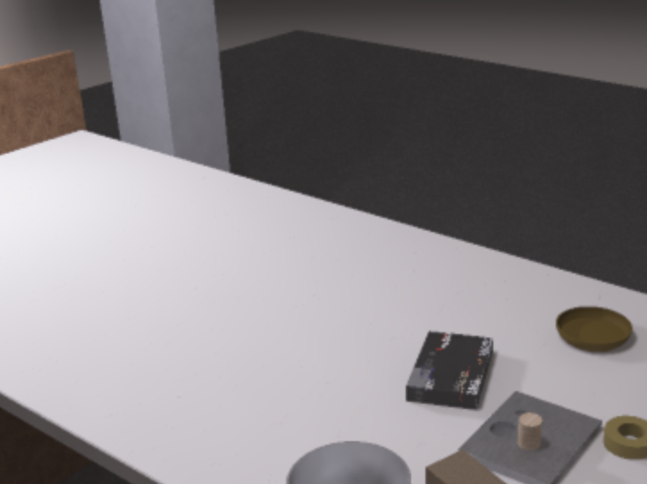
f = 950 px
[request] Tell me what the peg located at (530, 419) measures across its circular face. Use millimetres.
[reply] approx. 27 millimetres
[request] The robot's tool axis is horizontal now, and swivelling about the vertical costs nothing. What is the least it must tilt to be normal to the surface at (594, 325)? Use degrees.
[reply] approx. 88 deg
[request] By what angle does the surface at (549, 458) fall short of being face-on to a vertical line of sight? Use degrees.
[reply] approx. 0 deg
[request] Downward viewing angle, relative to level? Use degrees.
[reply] approx. 25 deg
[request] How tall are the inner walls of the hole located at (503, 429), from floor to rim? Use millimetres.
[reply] approx. 8 millimetres
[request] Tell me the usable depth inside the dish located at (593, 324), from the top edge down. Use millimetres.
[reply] approx. 15 millimetres
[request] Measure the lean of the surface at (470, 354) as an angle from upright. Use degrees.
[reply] approx. 90 deg
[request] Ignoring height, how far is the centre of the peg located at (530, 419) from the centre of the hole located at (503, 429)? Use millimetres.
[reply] approx. 40 millimetres
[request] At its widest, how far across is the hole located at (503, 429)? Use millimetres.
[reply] approx. 34 millimetres
